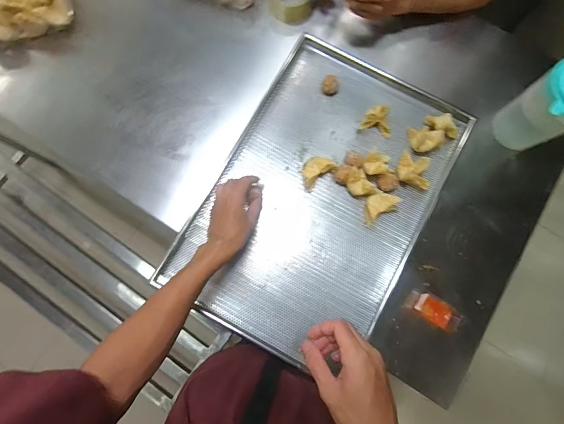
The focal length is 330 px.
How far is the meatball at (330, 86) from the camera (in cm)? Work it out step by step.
Edges: (330, 74), (330, 96)
Actual span: about 4.6 cm
Span in pixels = 96 - 74 = 22 px
Depth = focal length * actual span / span in pixels = 330 * 4.6 / 22 = 69.0 cm
